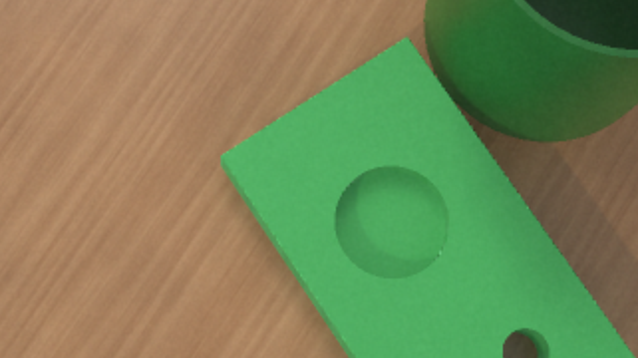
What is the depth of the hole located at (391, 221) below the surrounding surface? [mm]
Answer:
about 6 millimetres
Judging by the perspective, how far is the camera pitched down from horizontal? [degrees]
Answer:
about 76°
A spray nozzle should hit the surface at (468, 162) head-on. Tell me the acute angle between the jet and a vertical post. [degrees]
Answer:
about 0°
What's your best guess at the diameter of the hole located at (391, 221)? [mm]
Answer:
about 37 millimetres
